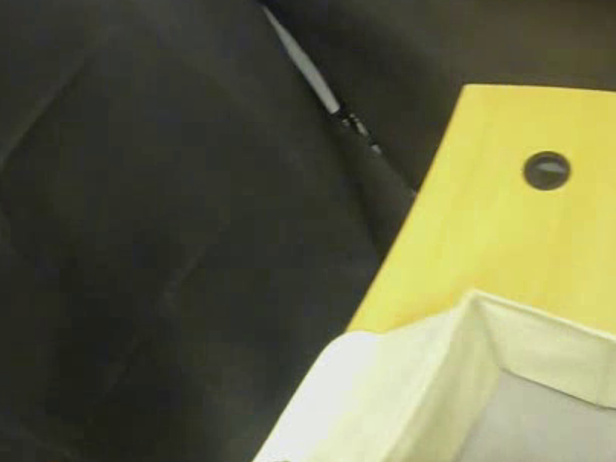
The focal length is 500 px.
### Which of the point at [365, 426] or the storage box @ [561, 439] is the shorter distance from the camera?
the storage box @ [561, 439]

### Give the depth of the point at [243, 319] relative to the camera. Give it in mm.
940 millimetres

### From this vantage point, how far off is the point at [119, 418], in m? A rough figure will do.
0.80 metres

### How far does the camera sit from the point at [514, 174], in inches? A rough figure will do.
22 inches

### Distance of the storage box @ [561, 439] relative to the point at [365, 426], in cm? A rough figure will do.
20 centimetres

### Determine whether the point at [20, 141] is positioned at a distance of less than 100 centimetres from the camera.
yes

